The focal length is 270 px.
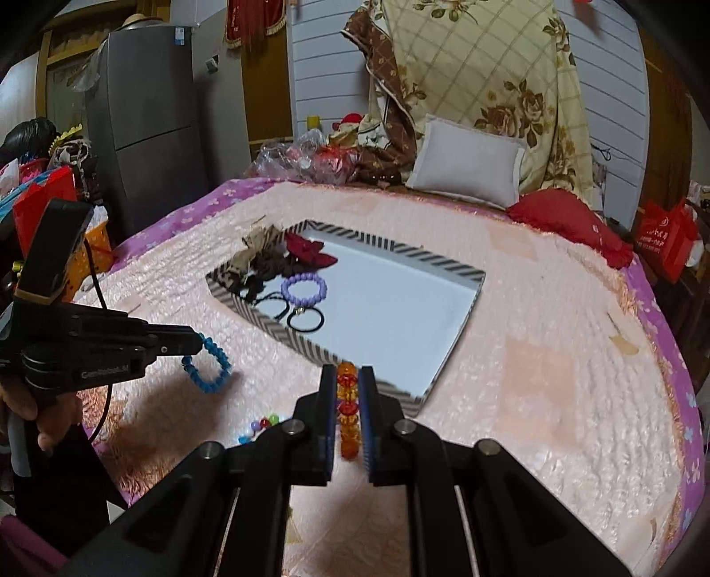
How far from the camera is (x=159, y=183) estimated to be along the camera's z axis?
1.10 meters

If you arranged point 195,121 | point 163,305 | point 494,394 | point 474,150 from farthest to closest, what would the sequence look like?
point 195,121 > point 474,150 > point 163,305 > point 494,394

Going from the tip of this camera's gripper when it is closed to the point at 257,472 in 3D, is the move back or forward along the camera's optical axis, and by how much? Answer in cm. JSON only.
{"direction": "back", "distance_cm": 7.5}

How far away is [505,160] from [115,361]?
1.13 metres

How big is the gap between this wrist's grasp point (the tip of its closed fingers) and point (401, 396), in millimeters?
100

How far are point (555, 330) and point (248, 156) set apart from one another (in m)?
1.74

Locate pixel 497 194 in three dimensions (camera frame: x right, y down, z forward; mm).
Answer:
(524, -371, 757)

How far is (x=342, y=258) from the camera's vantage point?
437 mm

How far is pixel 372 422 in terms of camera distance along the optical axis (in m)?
0.08

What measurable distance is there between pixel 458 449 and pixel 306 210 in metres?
0.65

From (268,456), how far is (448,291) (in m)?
0.34

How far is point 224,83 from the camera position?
119.6cm

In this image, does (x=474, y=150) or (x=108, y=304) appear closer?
(x=108, y=304)

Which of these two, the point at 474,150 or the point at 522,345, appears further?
the point at 474,150

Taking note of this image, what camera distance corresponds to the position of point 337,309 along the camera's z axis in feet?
1.12

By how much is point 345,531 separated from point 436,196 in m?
0.93

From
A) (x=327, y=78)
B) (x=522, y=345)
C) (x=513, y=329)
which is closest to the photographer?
(x=522, y=345)

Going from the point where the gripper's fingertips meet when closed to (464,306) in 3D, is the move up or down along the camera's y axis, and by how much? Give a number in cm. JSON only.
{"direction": "up", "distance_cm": 3.3}

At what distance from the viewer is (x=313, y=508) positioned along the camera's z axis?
0.16 meters

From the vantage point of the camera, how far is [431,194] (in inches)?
34.12

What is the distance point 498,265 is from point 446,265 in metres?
0.13

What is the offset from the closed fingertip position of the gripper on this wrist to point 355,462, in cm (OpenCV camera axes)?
(0.9, 9.2, 6.5)

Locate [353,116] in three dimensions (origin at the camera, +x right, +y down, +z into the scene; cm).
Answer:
(4.8, -85.6, 102.5)

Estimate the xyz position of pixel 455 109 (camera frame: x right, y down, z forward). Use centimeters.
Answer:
(45.1, -77.1, 80.7)

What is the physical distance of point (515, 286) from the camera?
0.37 m

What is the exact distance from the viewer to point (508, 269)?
405mm
